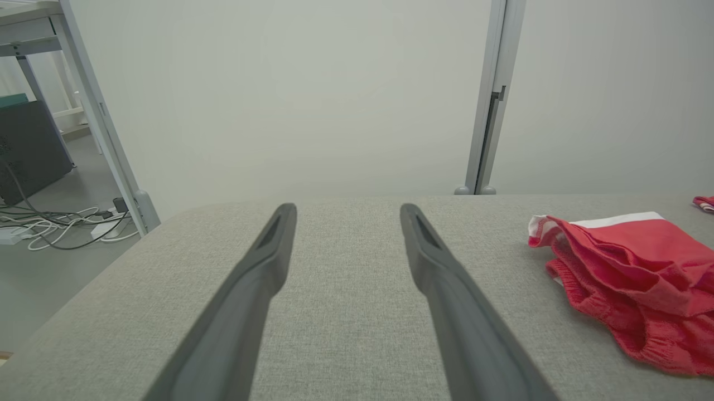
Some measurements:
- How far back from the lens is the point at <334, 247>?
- 34.5 cm or so.
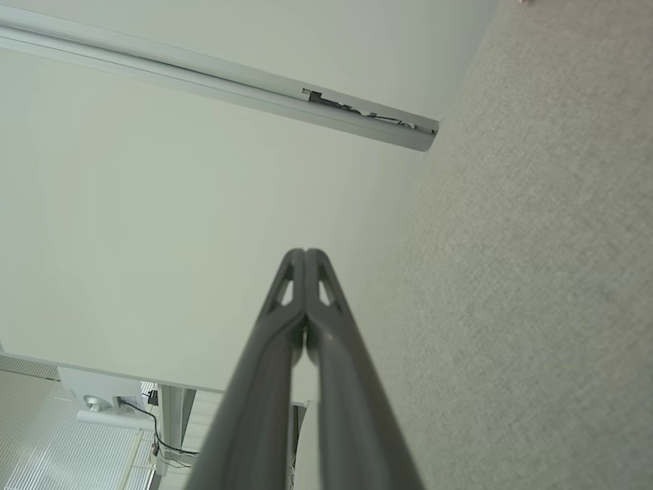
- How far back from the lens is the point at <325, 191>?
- 75.0 cm or so.
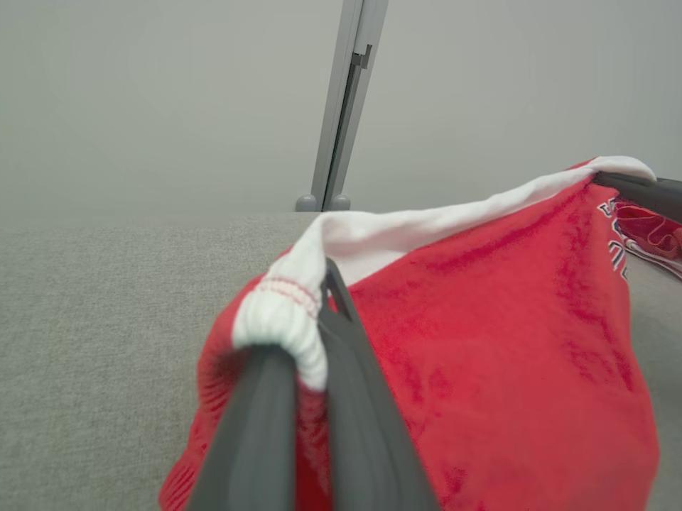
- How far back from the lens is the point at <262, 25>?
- 46.9 cm or so.
